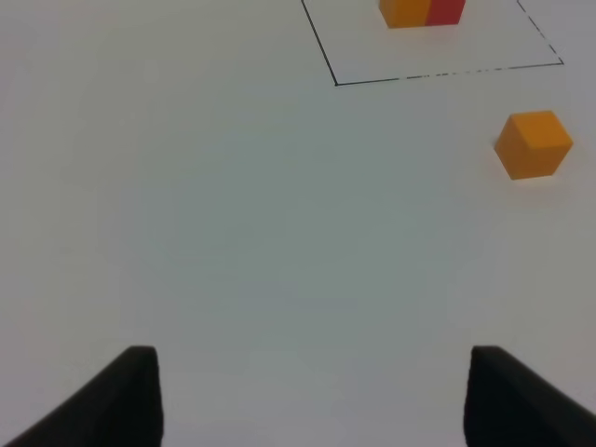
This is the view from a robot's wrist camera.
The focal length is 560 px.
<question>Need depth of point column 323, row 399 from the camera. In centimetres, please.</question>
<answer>about 29.2cm</answer>
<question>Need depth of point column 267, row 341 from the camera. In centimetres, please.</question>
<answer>about 31.0cm</answer>
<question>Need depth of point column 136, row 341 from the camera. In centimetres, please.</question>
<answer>about 30.5cm</answer>
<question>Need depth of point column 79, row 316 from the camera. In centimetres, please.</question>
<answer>about 31.2cm</answer>
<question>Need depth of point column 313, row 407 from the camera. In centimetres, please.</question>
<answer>about 28.9cm</answer>
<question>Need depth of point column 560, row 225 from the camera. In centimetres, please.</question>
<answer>about 37.4cm</answer>
